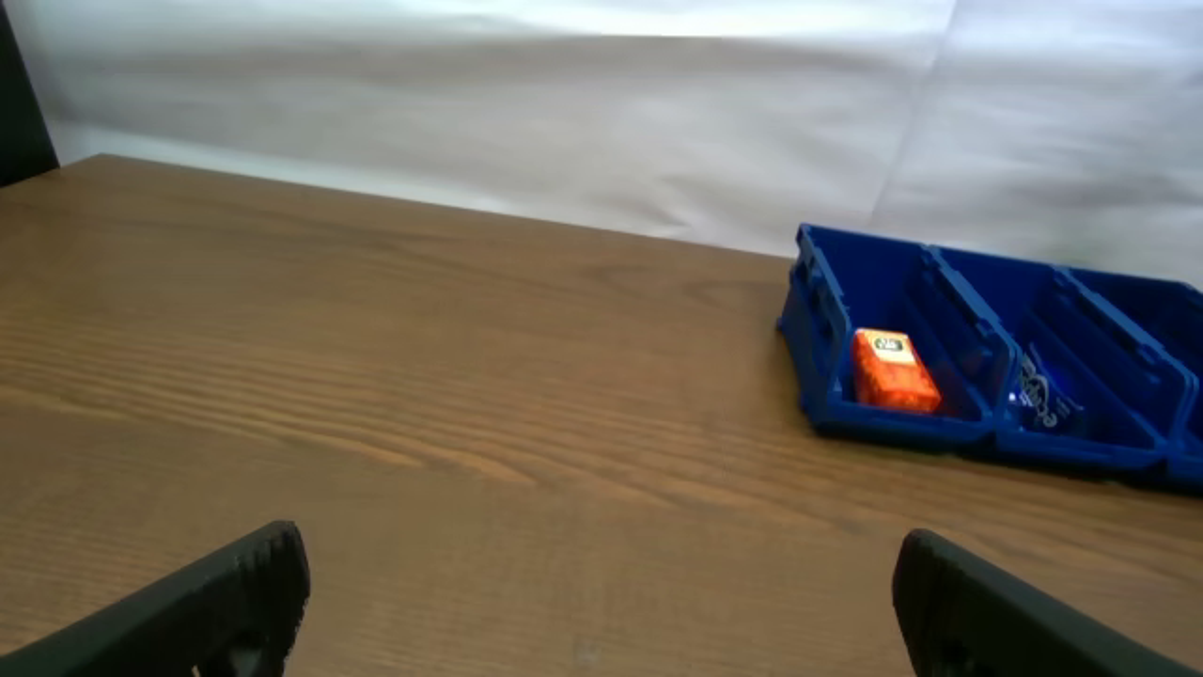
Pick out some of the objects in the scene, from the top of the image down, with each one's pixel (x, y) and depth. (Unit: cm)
1. blue plastic bin: [841, 283], 47.3 cm
2. blue plastic bin: [1171, 313], 44.8 cm
3. orange box: [888, 371], 37.3 cm
4. blue plastic bin: [1134, 395], 36.6 cm
5. blue snack packet: [1046, 409], 39.2 cm

